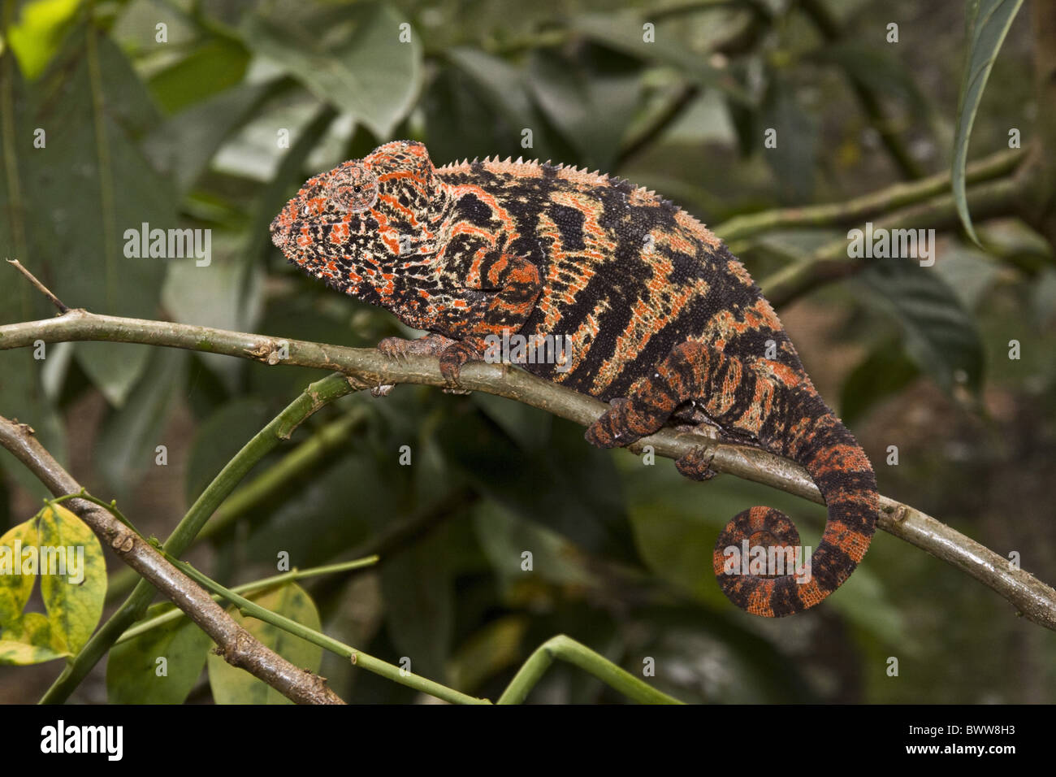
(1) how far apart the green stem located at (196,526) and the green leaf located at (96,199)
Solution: approximately 0.243 meters
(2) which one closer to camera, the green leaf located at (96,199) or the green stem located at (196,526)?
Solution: the green stem
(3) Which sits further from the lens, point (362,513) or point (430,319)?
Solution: point (362,513)
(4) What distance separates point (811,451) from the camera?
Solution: approximately 0.472 meters
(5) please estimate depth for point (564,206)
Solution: approximately 0.497 meters
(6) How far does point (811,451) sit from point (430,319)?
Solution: approximately 0.136 meters
